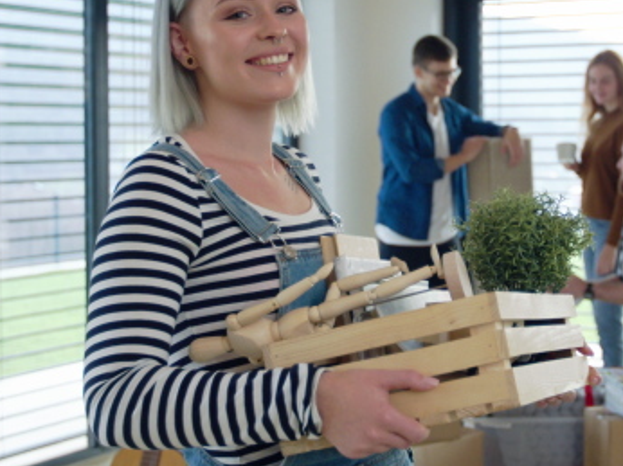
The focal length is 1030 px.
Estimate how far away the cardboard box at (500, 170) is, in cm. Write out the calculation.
Endpoints: (488, 140), (488, 200)
Real span ≈ 26.7 cm
Span in the image = 200 − 140 = 60 px
Depth = focal length × real span / span in the image = 1030 × 26.7 / 60 = 458.4 cm
